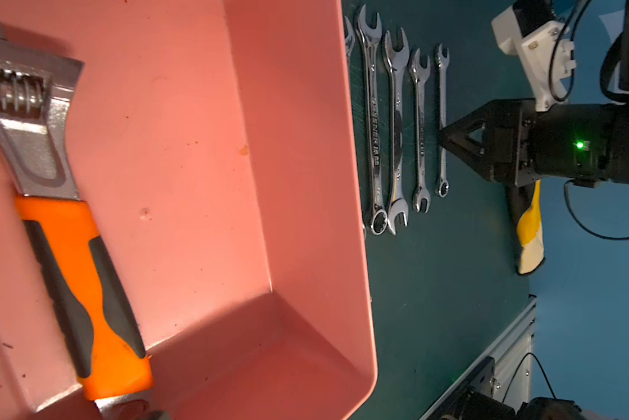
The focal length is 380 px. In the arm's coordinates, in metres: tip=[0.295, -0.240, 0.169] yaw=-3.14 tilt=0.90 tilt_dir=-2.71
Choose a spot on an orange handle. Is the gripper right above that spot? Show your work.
Orange handle: pixel (91, 305)
Going straight down, the gripper lands at: (141, 259)
Offset right in the picture ≈ -0.026 m
Offset up in the picture ≈ -0.011 m
Picture right, in the arm's axes = (cos(yaw), sin(yaw)) = (cos(-3.14), sin(-3.14)) = (-1.000, -0.002)
Picture up, in the arm's axes = (-sin(yaw), cos(yaw)) = (0.002, -1.000)
Move = offset right × picture right + offset up × picture up = -0.026 × (-1.000, -0.002) + (-0.011) × (0.002, -1.000) = (0.026, 0.011) m
Target = tip + move = (0.295, -0.240) + (0.026, 0.011) = (0.321, -0.229) m
Length of the move = √(0.026² + 0.011²) = 0.028 m
Lined up (within 0.02 m)? 0.028 ≥ 0.02, so no
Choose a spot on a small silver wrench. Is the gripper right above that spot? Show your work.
Small silver wrench: pixel (394, 56)
Going straight down, the gripper lands at: (141, 259)
Offset right in the picture ≈ 0.210 m
Offset up in the picture ≈ 0.121 m
Picture right, in the arm's axes = (cos(yaw), sin(yaw)) = (cos(-3.14), sin(-3.14)) = (-1.000, -0.002)
Picture up, in the arm's axes = (-sin(yaw), cos(yaw)) = (0.002, -1.000)
Move = offset right × picture right + offset up × picture up = 0.210 × (-1.000, -0.002) + 0.121 × (0.002, -1.000) = (-0.210, -0.121) m
Target = tip + move = (0.295, -0.240) + (-0.210, -0.121) = (0.085, -0.361) m
Length of the move = √((-0.210)² + (-0.121)²) = 0.242 m
Lined up (within 0.02 m)? 0.242 ≥ 0.02, so no
